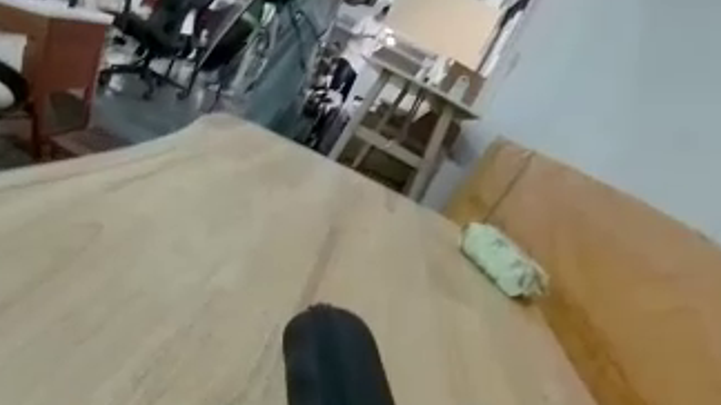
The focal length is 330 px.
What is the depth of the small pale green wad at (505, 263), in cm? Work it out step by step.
Physical span ~ 17.8 cm
Edges: (466, 225), (539, 297)
Apparent span = sqrt((539 - 466)**2 + (297 - 225)**2) = 103 px
Distance from the camera = focal length * physical span / apparent span = 330 * 17.8 / 103 = 57.0 cm
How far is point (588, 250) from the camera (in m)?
0.548
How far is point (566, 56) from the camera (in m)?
1.100
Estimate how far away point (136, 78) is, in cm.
210.2
